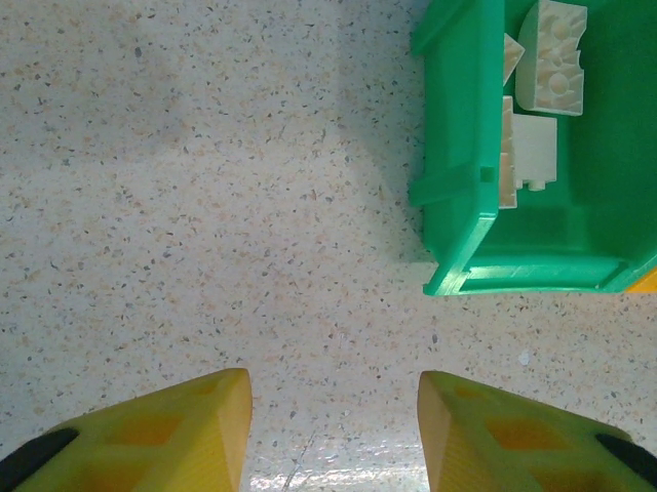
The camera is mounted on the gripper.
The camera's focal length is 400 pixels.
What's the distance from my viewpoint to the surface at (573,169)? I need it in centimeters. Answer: approx. 25.1 cm
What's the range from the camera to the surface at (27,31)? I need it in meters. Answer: approx. 0.202 m
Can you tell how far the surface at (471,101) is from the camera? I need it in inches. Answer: approx. 6.8 in
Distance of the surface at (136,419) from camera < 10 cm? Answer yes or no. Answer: yes
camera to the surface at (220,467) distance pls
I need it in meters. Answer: approx. 0.070 m
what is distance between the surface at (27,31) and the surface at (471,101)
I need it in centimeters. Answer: approx. 22.3 cm
